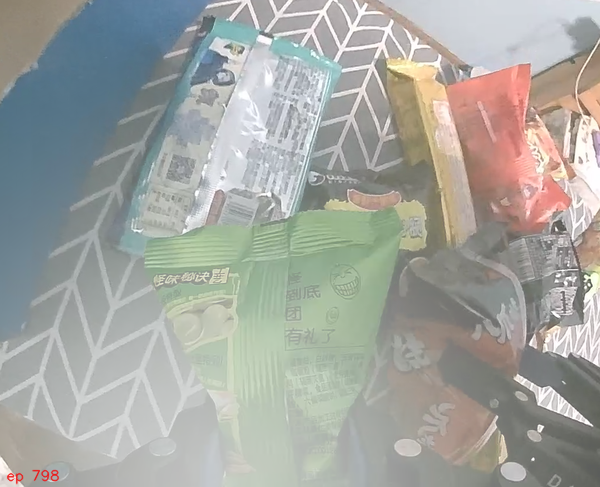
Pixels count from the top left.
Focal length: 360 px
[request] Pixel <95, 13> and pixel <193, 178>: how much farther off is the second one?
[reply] 8.2 centimeters
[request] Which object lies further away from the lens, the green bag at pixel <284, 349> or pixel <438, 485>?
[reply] The green bag at pixel <284, 349>
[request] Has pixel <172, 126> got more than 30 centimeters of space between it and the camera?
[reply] No
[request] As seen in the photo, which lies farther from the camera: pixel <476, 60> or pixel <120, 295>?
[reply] Pixel <476, 60>
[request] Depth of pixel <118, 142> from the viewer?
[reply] 18.1 centimeters
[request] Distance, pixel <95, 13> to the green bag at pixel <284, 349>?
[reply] 13.6 centimeters
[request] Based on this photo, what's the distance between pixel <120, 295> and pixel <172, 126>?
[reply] 9.5 centimeters
